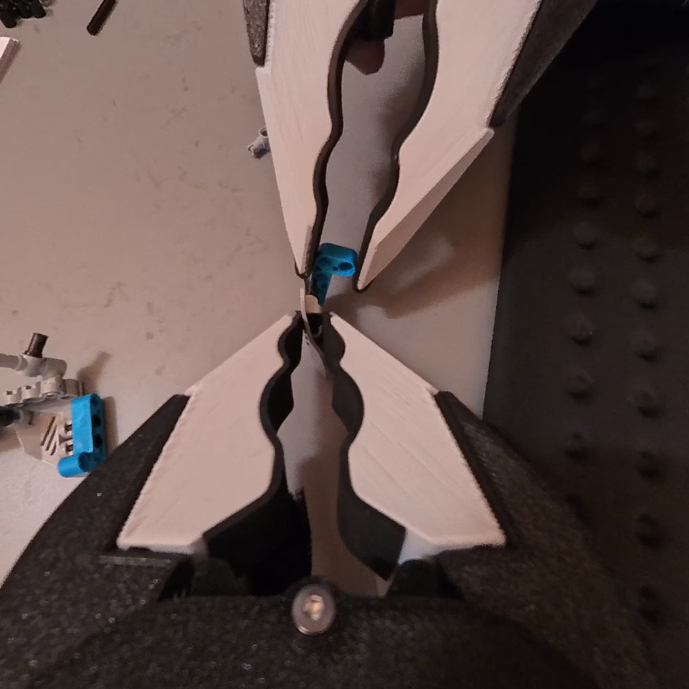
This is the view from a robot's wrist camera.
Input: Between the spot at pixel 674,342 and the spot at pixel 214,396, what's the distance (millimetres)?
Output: 168
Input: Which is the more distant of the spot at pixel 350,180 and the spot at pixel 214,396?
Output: spot at pixel 350,180
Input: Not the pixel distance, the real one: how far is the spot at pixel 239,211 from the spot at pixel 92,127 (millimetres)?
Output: 99
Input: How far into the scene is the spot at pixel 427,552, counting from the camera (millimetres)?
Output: 63
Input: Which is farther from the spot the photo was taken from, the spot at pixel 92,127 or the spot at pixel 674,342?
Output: spot at pixel 92,127
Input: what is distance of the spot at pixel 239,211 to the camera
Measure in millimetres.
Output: 192
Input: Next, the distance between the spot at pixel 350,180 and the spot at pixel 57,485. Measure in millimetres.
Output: 187
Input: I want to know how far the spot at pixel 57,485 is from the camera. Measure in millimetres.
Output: 145
